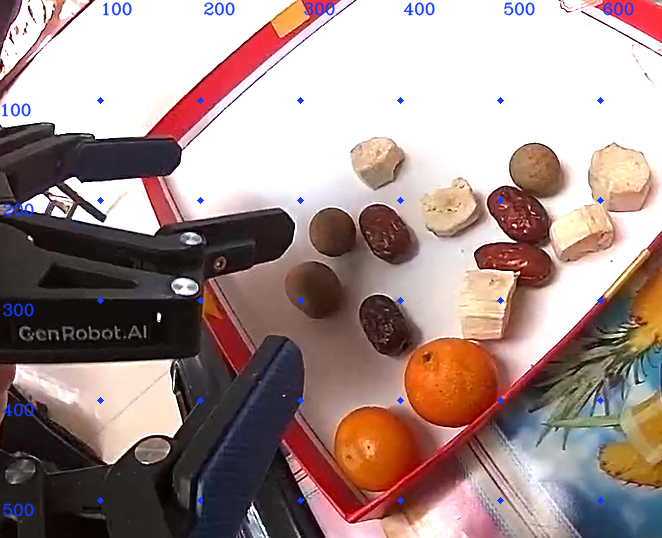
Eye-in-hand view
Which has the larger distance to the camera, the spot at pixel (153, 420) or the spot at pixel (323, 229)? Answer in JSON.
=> {"estimate": "spot at pixel (153, 420)"}
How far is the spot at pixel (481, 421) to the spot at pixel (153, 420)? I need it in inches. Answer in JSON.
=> {"estimate_in": 57.5}
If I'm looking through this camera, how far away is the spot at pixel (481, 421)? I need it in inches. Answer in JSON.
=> {"estimate_in": 6.6}
